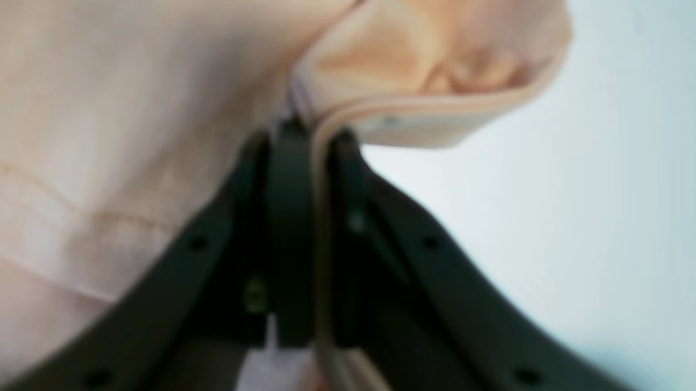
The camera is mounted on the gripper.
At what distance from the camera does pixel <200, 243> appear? 8.2 centimetres
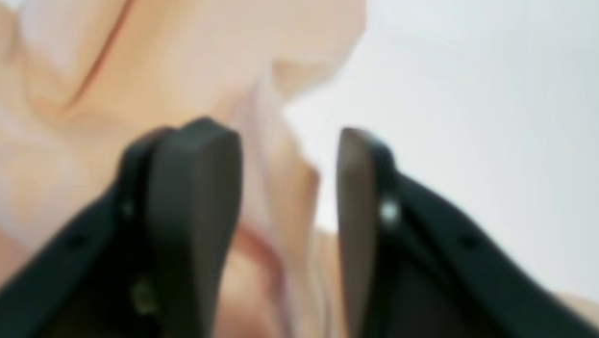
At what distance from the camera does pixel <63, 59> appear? 20.8 centimetres
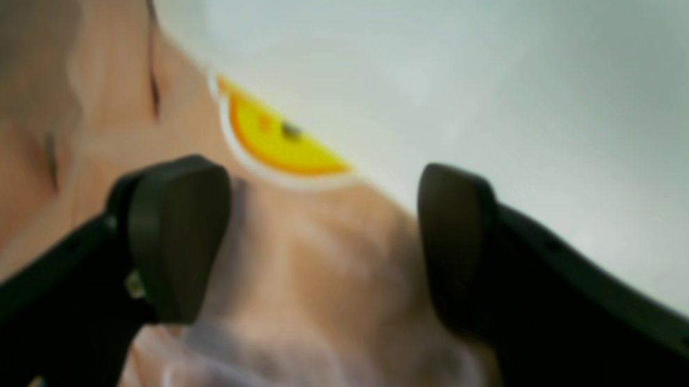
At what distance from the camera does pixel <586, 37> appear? 13.6 centimetres
